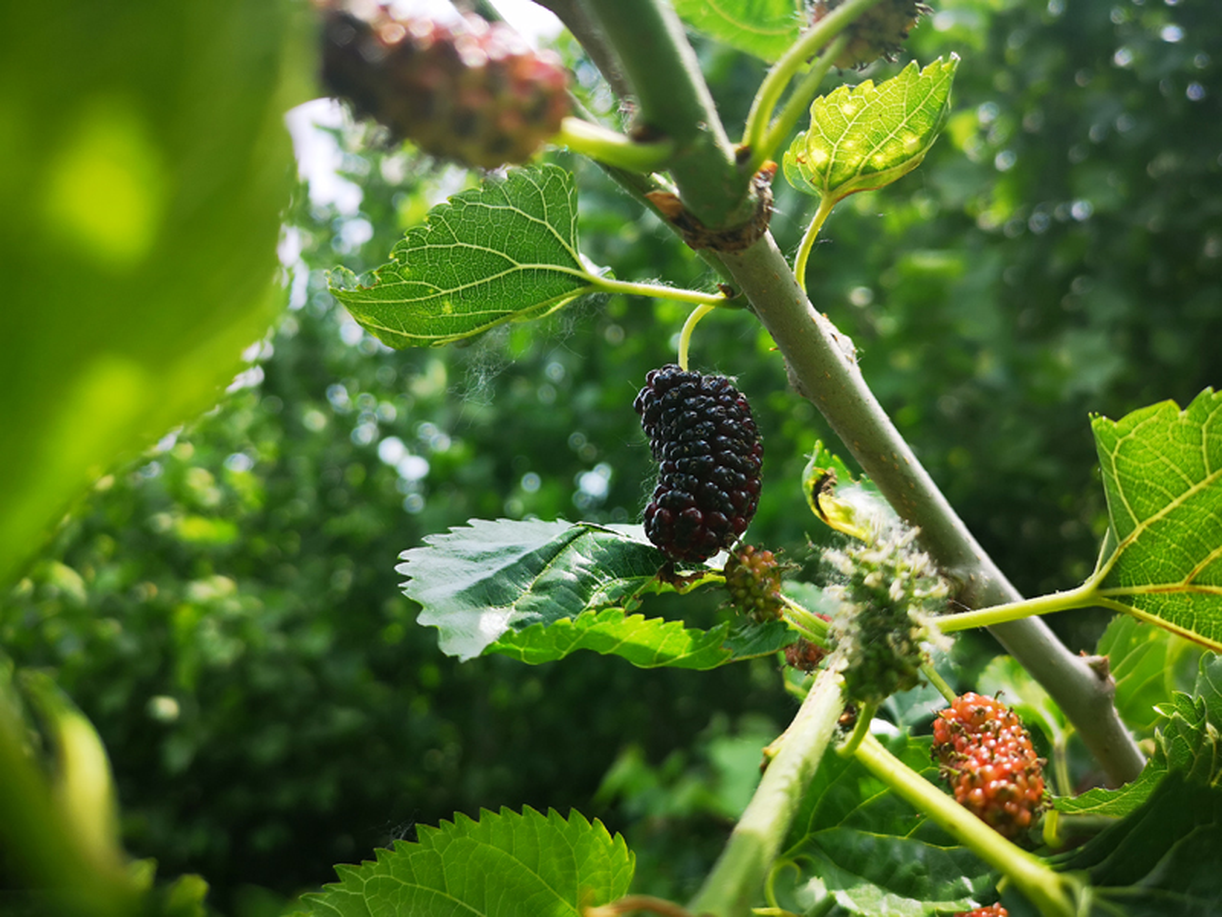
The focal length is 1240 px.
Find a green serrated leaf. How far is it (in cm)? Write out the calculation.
Position in the image: (529, 584)
Edges: (404, 590), (654, 575)
Span in the image = sqrt((654 - 404)^2 + (590 - 575)^2) = 250 px
Actual span: about 3.2 cm
Distance = focal length * actual span / span in the image = 1240 * 3.2 / 250 = 15.9 cm
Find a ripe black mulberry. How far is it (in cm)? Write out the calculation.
Position in the image: (698, 462)
Edges: (692, 373), (706, 558)
Span in the image = sqrt((706 - 692)^2 + (558 - 373)^2) = 186 px
Actual span: about 2.5 cm
Distance = focal length * actual span / span in the image = 1240 * 2.5 / 186 = 16.7 cm
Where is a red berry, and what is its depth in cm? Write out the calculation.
Position in the image: (990, 763)
Edges: (956, 699), (1025, 830)
Span in the image = sqrt((1025 - 956)^2 + (830 - 699)^2) = 148 px
Actual span: about 1.9 cm
Distance = focal length * actual span / span in the image = 1240 * 1.9 / 148 = 15.9 cm
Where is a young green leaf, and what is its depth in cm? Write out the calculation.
Position in the image: (478, 263)
Edges: (359, 321), (576, 214)
Span in the image = sqrt((576 - 359)^2 + (321 - 214)^2) = 242 px
Actual span: about 3.2 cm
Distance = focal length * actual span / span in the image = 1240 * 3.2 / 242 = 16.4 cm
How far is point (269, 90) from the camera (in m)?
0.078
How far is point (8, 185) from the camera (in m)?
0.075
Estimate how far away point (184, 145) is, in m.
0.077
